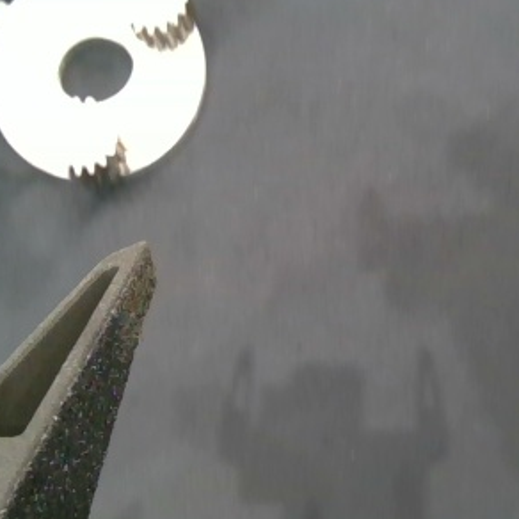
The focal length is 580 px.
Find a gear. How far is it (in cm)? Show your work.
Location: (164, 11)
Edge pixels: (135, 7), (191, 7)
Span in the image = 191 − 135 = 56 px
Physical span ≈ 3.5 cm
Distance from the camera = focal length × physical span / span in the image = 580 × 3.5 / 56 = 36.2 cm
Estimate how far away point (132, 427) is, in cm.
34.5
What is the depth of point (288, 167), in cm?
36.2
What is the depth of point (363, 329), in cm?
35.0
